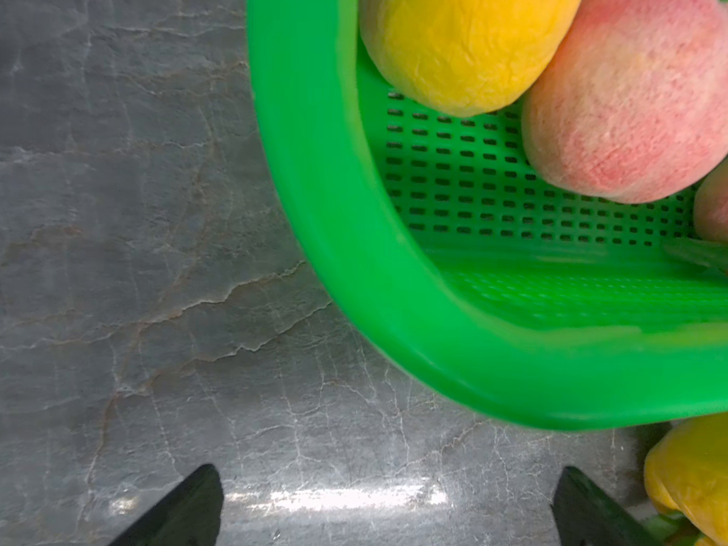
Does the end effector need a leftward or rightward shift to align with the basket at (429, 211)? For the basket at (429, 211), it's right.
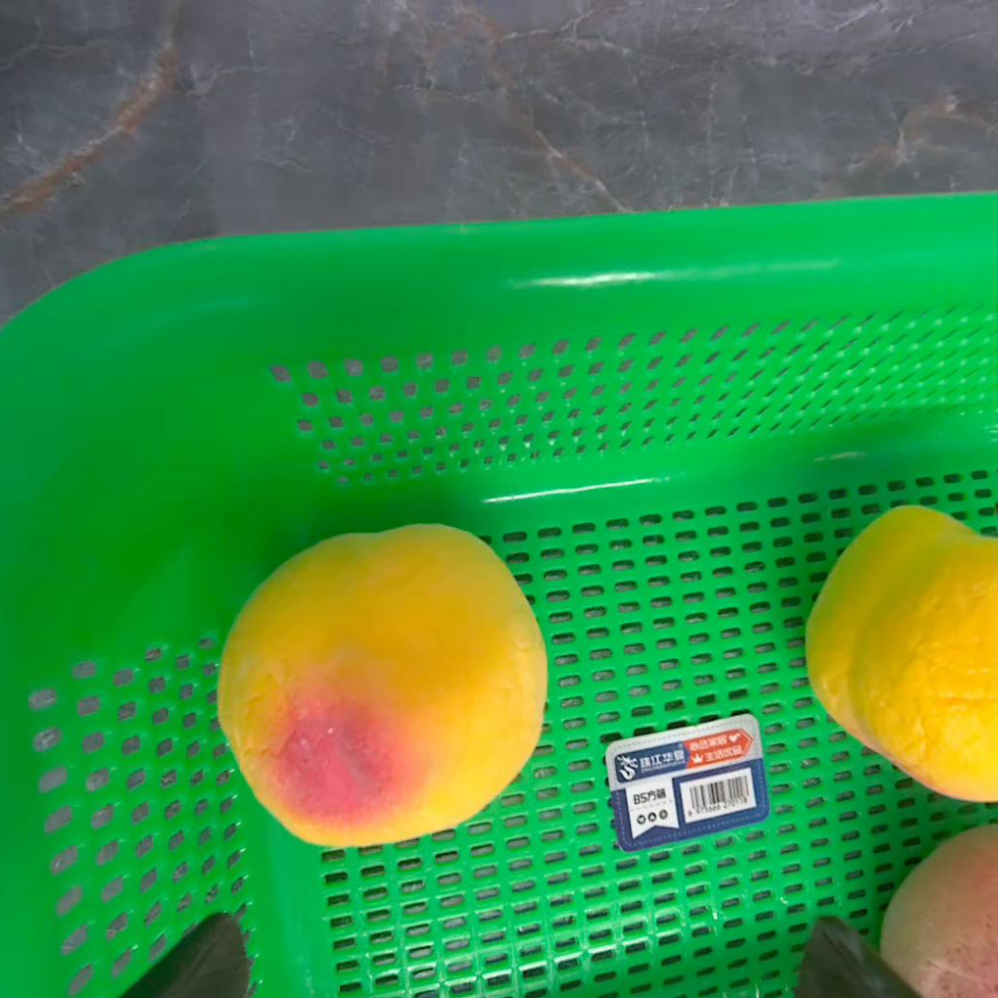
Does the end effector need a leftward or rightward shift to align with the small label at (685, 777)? For the small label at (685, 777), it's right.
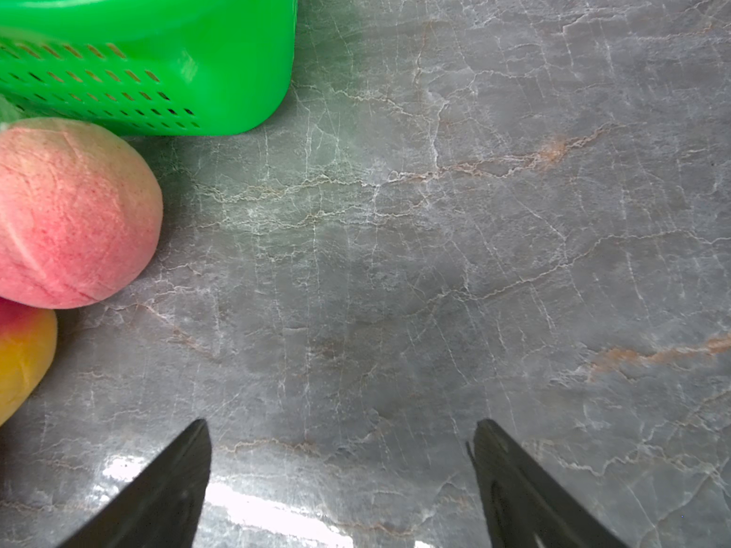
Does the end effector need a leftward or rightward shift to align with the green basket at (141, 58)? For the green basket at (141, 58), it's left.
